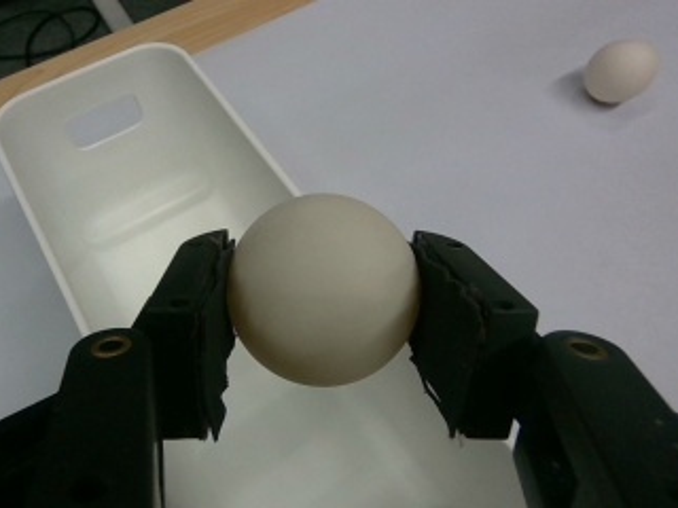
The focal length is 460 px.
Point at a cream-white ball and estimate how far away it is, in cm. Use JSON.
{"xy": [621, 68], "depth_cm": 29.5}
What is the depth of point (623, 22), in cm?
36.3
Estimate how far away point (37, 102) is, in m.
0.221
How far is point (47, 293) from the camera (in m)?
0.273
